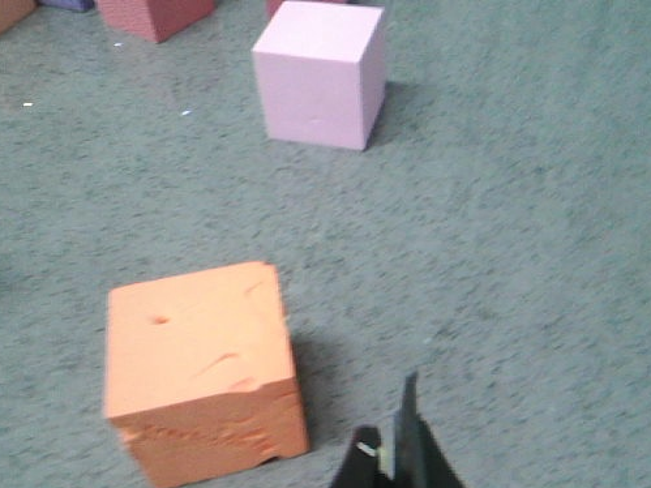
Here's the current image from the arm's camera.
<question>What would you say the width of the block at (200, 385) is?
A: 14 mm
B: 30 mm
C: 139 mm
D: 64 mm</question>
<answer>D</answer>
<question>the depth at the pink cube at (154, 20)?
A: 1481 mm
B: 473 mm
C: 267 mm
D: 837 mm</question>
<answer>B</answer>
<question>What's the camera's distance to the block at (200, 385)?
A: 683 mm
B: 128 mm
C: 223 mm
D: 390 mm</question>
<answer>C</answer>
